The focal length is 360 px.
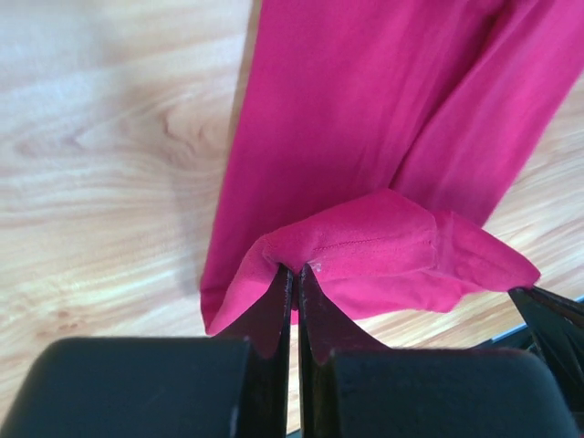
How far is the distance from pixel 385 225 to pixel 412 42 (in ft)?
0.320

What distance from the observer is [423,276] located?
0.275m

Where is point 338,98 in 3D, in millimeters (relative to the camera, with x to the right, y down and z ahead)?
(21, -65, 187)

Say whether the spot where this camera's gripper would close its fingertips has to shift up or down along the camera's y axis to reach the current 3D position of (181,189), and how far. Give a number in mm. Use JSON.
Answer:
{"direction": "up", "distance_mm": 38}

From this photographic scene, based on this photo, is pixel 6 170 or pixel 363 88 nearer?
pixel 6 170

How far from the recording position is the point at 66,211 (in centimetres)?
17.4

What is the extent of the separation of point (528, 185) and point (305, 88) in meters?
0.227

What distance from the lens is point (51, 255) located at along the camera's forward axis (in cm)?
18.5

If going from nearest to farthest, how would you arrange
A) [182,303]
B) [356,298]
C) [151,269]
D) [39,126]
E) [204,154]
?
1. [39,126]
2. [204,154]
3. [151,269]
4. [182,303]
5. [356,298]

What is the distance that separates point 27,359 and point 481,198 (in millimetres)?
331

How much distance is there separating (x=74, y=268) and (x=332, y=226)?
14.3cm

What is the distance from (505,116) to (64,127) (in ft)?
0.841

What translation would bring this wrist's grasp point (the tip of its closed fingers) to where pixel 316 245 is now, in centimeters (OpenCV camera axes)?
(0.9, -1.0, 1.3)

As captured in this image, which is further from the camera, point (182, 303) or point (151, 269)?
point (182, 303)

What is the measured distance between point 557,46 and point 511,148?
0.219 feet

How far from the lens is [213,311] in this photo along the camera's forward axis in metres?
0.230

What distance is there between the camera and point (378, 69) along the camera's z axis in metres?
0.187

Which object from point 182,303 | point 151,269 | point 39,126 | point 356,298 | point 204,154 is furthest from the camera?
point 356,298

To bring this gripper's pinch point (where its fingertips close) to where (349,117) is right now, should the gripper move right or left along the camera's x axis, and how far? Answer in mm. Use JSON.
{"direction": "right", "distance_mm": 29}

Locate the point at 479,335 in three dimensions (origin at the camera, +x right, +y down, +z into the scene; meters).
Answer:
(0.221, 0.139, 0.431)

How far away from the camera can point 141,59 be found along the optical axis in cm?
14.9

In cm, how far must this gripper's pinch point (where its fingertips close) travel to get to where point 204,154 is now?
8.0

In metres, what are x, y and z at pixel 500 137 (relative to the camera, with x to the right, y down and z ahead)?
(0.141, -0.059, 0.245)

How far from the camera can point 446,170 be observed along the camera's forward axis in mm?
245

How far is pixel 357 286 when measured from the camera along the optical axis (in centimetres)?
25.6

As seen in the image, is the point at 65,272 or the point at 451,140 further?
the point at 451,140

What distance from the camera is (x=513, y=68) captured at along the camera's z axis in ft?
0.700
